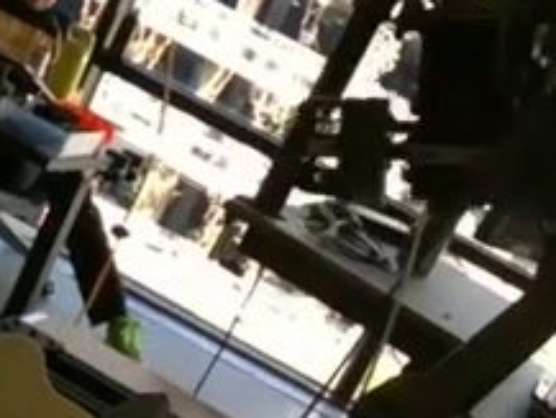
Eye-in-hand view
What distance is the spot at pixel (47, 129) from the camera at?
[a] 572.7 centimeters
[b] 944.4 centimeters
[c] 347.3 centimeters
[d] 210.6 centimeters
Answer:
d
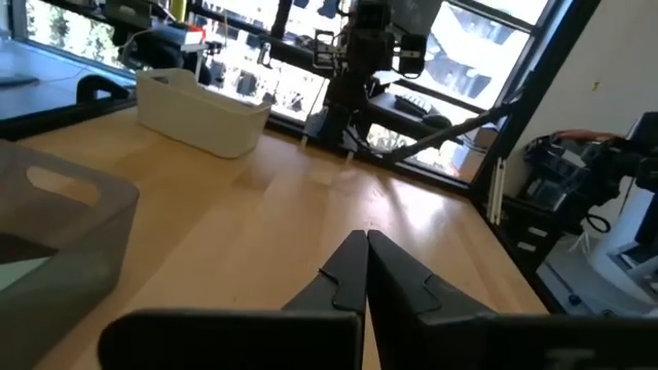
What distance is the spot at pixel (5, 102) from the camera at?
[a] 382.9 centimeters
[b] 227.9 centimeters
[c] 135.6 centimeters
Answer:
b
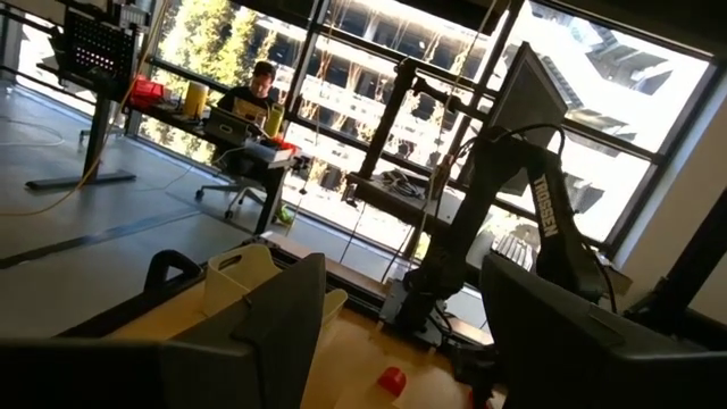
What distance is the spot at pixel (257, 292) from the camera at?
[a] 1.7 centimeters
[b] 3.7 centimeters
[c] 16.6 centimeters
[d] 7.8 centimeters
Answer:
d
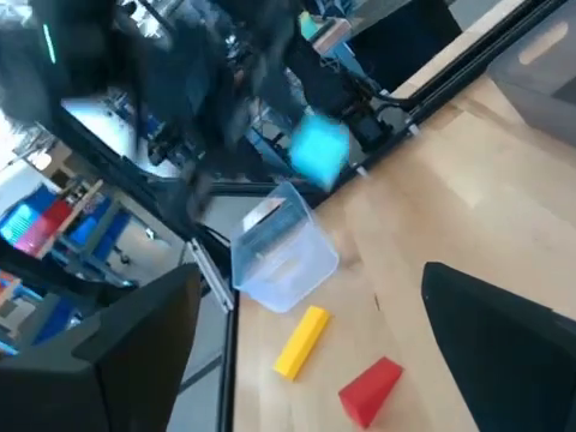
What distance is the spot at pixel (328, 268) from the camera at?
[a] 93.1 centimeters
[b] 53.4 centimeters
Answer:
b
